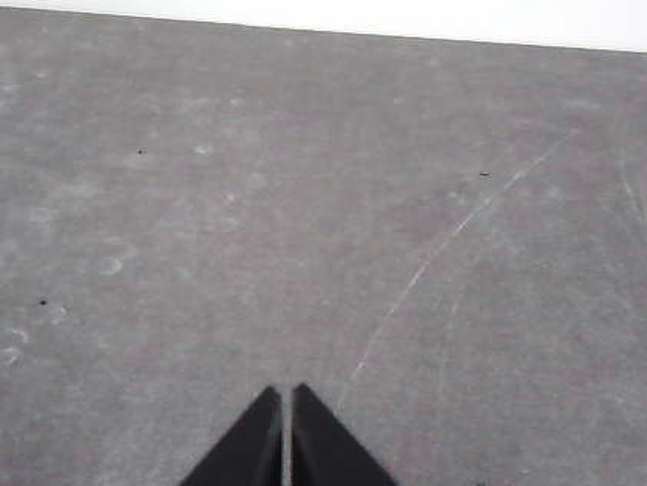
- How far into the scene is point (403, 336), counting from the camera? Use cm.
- 32.2 centimetres.
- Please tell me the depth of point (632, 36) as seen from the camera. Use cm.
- It's about 69.3 centimetres away.
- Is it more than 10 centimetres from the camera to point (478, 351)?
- yes
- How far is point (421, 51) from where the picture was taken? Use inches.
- Roughly 26.5 inches from the viewpoint.
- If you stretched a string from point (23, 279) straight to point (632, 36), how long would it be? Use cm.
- I'd say 61.4 centimetres.
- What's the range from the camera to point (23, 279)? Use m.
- I'd estimate 0.325 metres.
